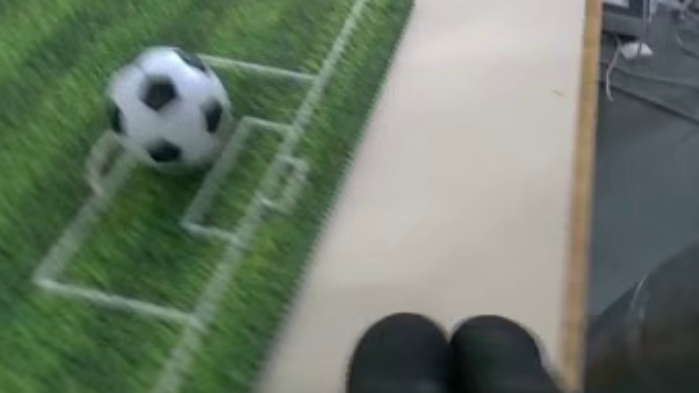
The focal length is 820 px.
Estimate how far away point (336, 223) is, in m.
0.16
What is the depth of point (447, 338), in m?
0.10
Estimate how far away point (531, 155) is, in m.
0.18
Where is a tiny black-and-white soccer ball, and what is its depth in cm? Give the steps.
Position in the image: (169, 114)
Opposite edges: (168, 48), (168, 169)
Size in pixels = 169 - 48 = 121 px
Actual size ≈ 2.4 cm
Depth = focal length × actual size / size in pixels = 820 × 2.4 / 121 = 16.3 cm
